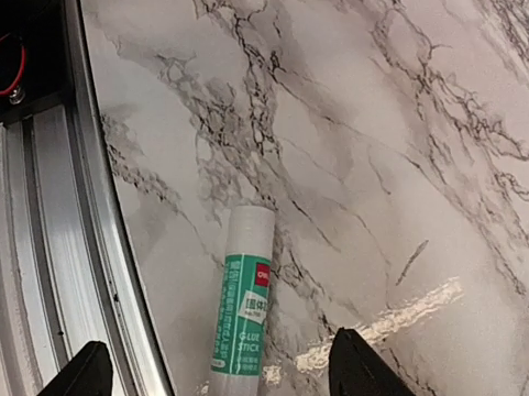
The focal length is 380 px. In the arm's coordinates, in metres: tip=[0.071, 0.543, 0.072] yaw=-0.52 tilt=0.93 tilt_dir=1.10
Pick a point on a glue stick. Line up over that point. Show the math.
Glue stick: at (235, 366)
Going straight down, the gripper lands at: (219, 357)
Error right in the picture ≈ 0.007 m
Error up in the picture ≈ -0.004 m
Picture right, in the arm's axes = (cos(yaw), sin(yaw)) = (cos(-0.52), sin(-0.52)) = (0.868, -0.497)
Picture up, in the arm's axes = (-sin(yaw), cos(yaw)) = (0.497, 0.868)
Move = error right · picture right + error up · picture up = 0.007 · (0.868, -0.497) + (-0.004) · (0.497, 0.868) = (0.004, -0.007) m
Target = tip + move = (0.071, 0.543) + (0.004, -0.007) = (0.075, 0.536) m
Distance to move = √(0.004² + (-0.007)²) = 0.008 m
Already lined up (within 0.02 m)? 0.008 < 0.02, so yes
